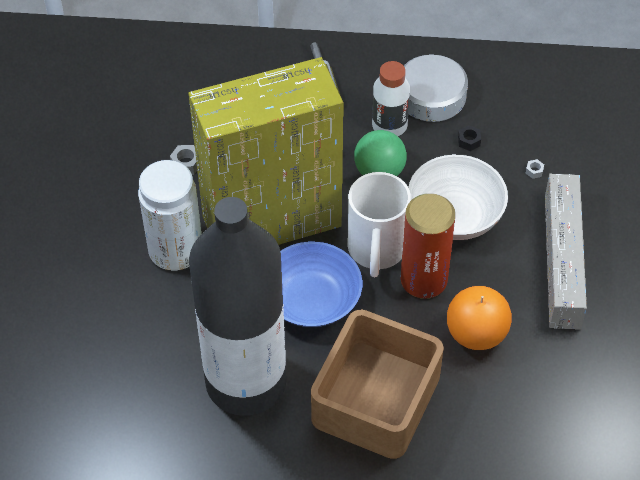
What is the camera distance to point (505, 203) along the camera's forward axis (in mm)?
1691

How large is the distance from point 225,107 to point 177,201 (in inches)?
4.72

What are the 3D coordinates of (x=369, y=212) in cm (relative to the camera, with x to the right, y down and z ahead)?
(5.7, -3.2, 170.9)

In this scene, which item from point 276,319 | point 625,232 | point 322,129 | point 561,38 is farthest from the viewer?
point 561,38

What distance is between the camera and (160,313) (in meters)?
1.66

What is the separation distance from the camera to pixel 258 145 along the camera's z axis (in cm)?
155.0

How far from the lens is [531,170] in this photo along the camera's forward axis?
1.76m

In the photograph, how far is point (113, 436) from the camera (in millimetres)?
1569

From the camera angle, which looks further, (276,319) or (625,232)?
(625,232)

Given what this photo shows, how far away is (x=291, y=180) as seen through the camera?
1.62 metres

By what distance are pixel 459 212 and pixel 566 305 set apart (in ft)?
0.63

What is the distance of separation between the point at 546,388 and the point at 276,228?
1.148 feet

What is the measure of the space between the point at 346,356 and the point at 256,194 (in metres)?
0.20

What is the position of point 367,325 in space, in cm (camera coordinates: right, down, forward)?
(5.1, 9.2, 159.6)

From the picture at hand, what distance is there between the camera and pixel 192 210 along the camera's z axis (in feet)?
5.30

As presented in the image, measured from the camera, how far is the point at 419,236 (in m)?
1.57
